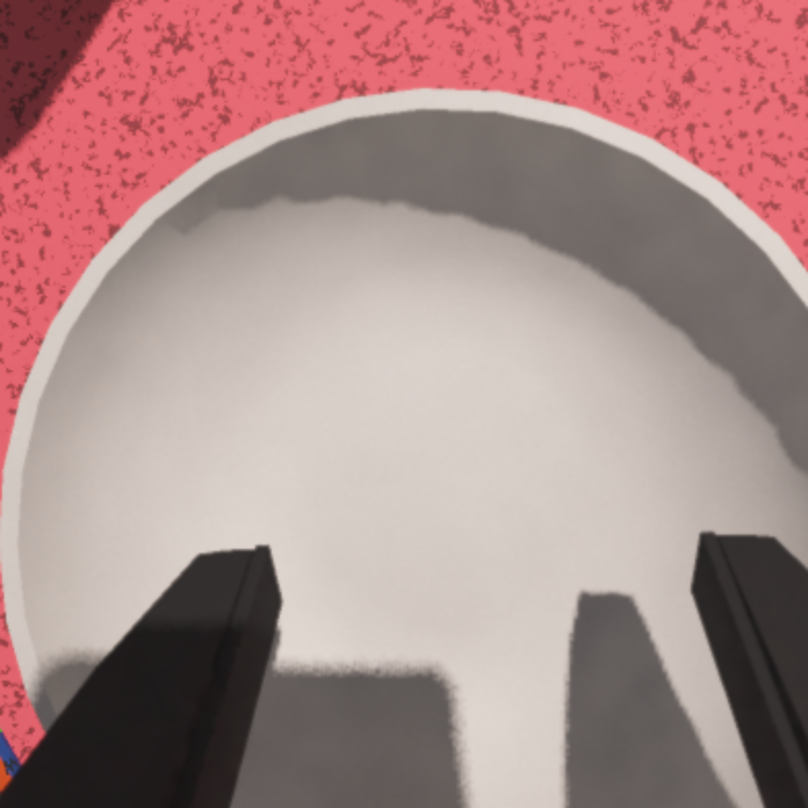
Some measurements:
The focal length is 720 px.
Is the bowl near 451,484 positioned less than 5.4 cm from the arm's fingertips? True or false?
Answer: true
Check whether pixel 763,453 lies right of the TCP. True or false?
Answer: true
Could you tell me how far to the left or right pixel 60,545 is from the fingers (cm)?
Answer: I'd say 6.9 cm to the left.
